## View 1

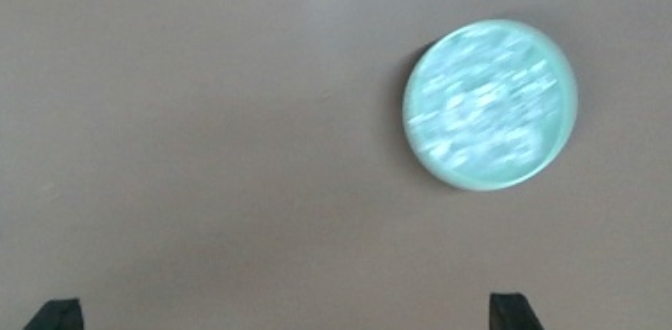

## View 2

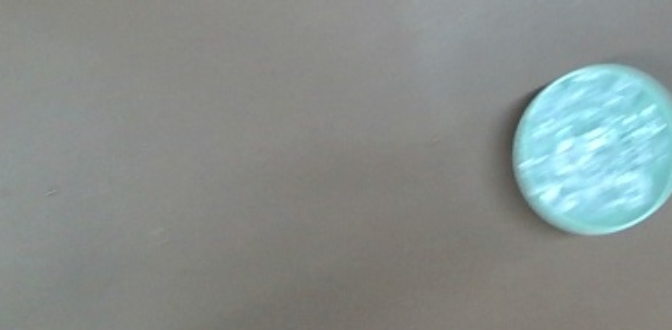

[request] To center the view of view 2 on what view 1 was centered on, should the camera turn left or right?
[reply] right
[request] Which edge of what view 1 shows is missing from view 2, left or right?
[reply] right
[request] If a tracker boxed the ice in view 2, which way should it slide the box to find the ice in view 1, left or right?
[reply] left
